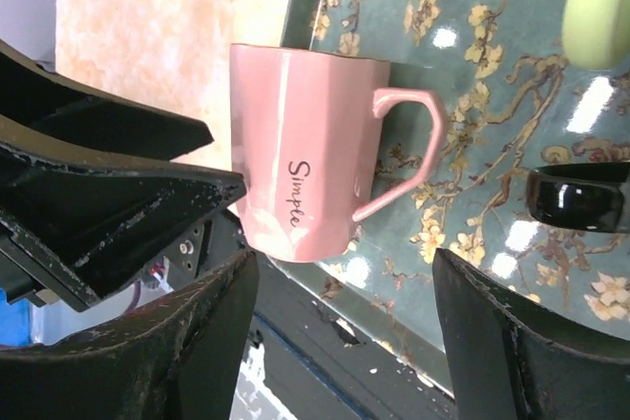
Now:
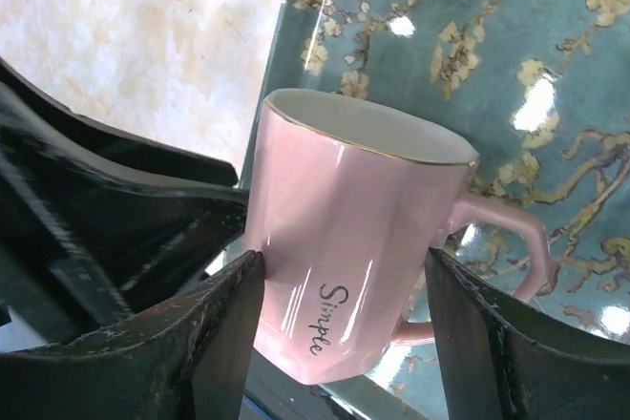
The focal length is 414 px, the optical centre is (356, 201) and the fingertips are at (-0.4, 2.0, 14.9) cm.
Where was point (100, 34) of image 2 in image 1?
[167, 29]
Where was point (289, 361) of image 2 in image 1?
[277, 236]
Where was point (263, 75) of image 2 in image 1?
[279, 42]
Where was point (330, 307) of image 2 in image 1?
[299, 181]
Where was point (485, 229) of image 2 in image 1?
[450, 153]
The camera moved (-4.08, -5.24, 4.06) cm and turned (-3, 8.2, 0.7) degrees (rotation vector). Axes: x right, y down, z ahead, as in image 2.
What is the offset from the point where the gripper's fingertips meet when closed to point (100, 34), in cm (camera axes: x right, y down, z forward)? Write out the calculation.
Same point in image 1: (167, 29)
Lens distortion: small
Without the rotation = (167, 29) rotated by (3, -8.2, -0.7) degrees = (81, -10)
Disparity in y = -10 - 34 = -44 px
Pixels from centre = -10 - 201 = -211 px
Depth = (focal length · move down - pixels from centre · move ahead) / disparity = (414 · (-5.24) - (-211) · 4.06) / (-44) = (-2169.36 - (-856.66)) / (-44) = -1312.7 / (-44) = 29.8 cm
Right of the camera ≈ -18.7 cm
Down from the camera ≈ -12.2 cm
Offset = (right, down, depth) - fingertips = (-18.7, -12.2, 29.8) - (-0.4, 2.0, 14.9) = (-18.3, -14.2, 14.9) cm
Would closing now pinch that exact spot? no
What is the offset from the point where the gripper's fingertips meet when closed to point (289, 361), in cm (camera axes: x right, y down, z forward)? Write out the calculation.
Same point in image 1: (277, 236)
Lens distortion: small
Without the rotation = (277, 236) rotated by (3, -8.2, -0.7) degrees = (214, 217)
Disparity in y = 217 - 361 = -144 px
Pixels from centre = 217 - 201 = 16 px
Depth = (focal length · move down - pixels from centre · move ahead) / disparity = (414 · (-5.24) - 16 · 4.06) / (-144) = (-2169.36 - 64.96) / (-144) = -2234.32 / (-144) = 15.5 cm
Right of the camera = (x - centre x) · depth / focal length = (289 - 356) · 15.5 / 414 = -2.5 cm
Down from the camera = (y - centre y) · depth / focal length = (361 - 201) · 15.5 / 414 = 6.0 cm
Offset = (right, down, depth) - fingertips = (-2.5, 6.0, 15.5) - (-0.4, 2.0, 14.9) = (-2.1, 4.0, 0.6) cm
Would closing now pinch that exact spot? no
